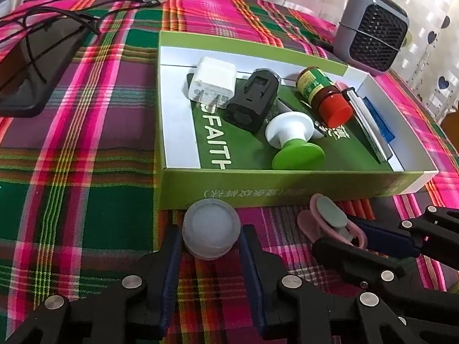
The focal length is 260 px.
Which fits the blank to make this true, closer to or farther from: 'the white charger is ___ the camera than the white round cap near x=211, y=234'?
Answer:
farther from
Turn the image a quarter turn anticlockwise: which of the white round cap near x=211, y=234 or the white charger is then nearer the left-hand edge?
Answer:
the white charger
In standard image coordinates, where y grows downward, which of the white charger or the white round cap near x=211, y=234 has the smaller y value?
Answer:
the white charger
